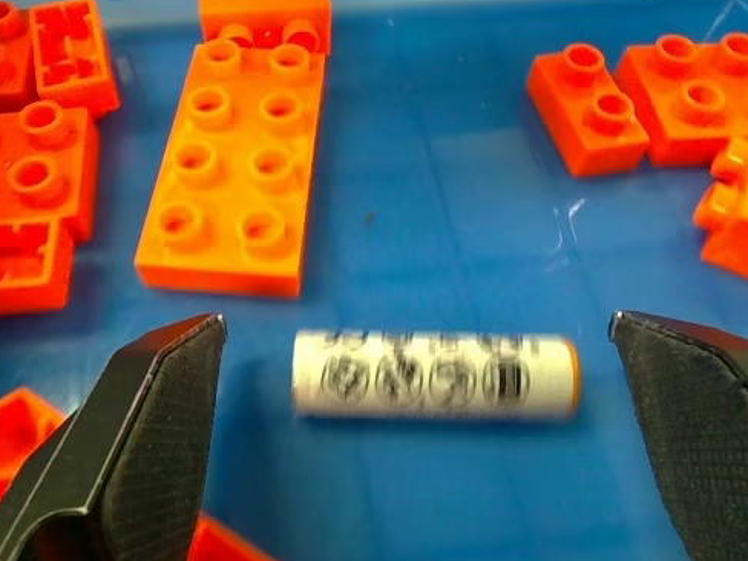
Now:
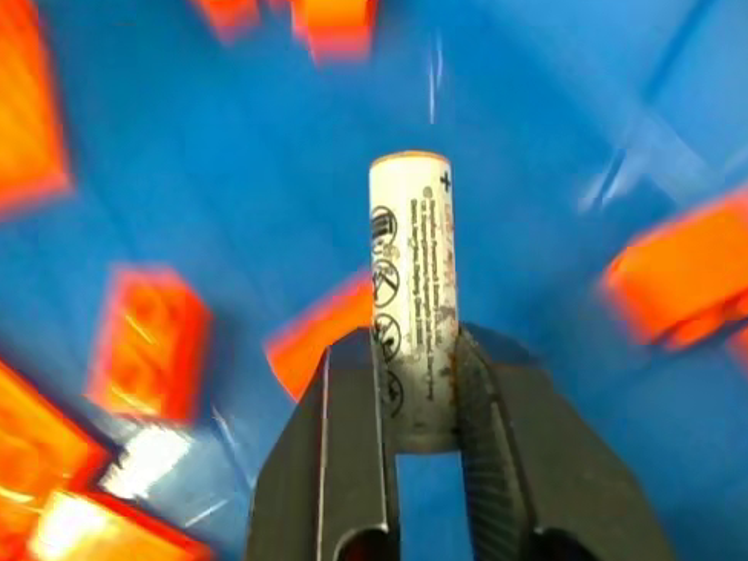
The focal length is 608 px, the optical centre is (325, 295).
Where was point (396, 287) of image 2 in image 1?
moved
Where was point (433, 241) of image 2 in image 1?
moved
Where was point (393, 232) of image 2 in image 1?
moved
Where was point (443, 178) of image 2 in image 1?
moved
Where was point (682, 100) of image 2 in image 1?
out of view
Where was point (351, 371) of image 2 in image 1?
on the gripper
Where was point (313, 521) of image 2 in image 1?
on the gripper
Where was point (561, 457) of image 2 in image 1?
on the gripper
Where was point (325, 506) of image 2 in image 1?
on the gripper
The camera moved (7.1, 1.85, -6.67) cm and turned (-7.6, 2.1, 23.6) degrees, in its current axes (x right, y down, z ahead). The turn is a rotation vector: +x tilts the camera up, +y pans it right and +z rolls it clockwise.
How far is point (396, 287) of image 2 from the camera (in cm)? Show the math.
In image 1: it moved, so can't triangulate
Estimated depth ≈ 10.0 cm
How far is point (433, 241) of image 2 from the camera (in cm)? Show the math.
In image 1: it moved, so can't triangulate
Estimated depth ≈ 10.0 cm
